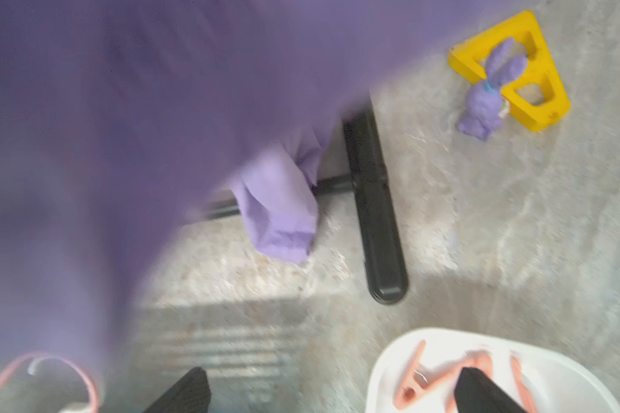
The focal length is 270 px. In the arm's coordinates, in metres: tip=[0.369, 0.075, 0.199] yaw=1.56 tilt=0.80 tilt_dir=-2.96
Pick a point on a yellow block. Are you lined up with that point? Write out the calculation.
Yellow block: at (540, 96)
Going straight down, the gripper lands at: (368, 341)
Gap right in the image ≈ 0.196 m
Gap up in the image ≈ 0.239 m
Image right, in the arm's axes = (cos(yaw), sin(yaw)) = (cos(1.56), sin(1.56)) = (0.011, 1.000)
Image up, in the arm's axes = (-sin(yaw), cos(yaw)) = (-1.000, 0.011)
Move = gap right * image right + gap up * image up = 0.196 * (0.011, 1.000) + 0.239 * (-1.000, 0.011) = (-0.237, 0.199) m
Target = tip + move = (0.369, 0.075) + (-0.237, 0.199) = (0.132, 0.274) m
Length of the move = sqrt((-0.237)^2 + 0.199^2) = 0.309 m
Lined up (within 0.02 m)? 0.309 >= 0.02, so no
